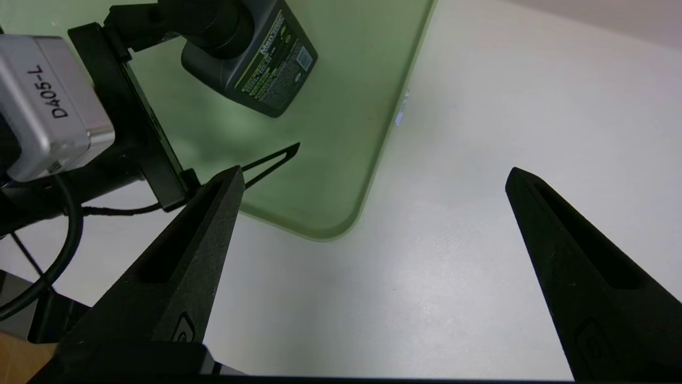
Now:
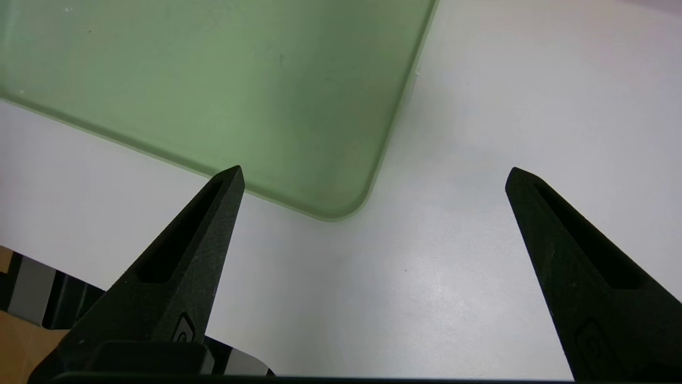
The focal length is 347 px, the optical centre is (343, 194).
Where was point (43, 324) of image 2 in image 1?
[29, 339]
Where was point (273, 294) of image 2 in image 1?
[264, 313]
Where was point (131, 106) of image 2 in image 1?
hidden
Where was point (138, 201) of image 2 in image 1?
[127, 219]
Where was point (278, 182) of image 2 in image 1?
[269, 202]
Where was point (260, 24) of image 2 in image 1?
hidden
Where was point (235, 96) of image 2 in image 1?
[225, 115]
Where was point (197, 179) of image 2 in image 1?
hidden
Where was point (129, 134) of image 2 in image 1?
hidden
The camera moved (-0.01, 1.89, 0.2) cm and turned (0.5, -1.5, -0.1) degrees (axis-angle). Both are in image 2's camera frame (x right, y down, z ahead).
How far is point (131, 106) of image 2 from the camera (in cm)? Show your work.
In image 1: hidden, so can't triangulate
Estimated depth ≈ 31.1 cm
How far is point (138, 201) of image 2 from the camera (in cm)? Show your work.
In image 1: (127, 219)
Lens distortion: small
With the camera's turn undone = (127, 219) rotated by (-0.5, 1.5, 0.1) degrees = (139, 221)
Parallax in y = 221 - 201 = 20 px
Pixels from centre = 221 - 194 = 27 px
Depth = (focal length * move down - pixels from centre * move ahead) / parallax = (347 * 1.89 - 27 * 0.2) / 20 = (655.83 - 5.4) / 20 = 650.43 / 20 = 32.5 cm
